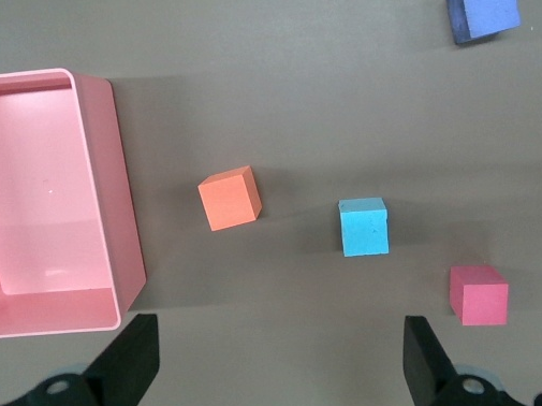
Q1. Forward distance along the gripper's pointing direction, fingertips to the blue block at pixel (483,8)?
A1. Around 13.0 in.

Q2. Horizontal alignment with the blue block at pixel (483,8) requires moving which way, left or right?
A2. Right.

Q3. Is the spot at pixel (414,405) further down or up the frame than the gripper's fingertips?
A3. Down.

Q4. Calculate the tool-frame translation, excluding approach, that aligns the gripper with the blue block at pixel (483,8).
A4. 8.2 in right and 8.6 in up.

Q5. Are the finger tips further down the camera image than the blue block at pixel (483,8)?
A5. Yes.

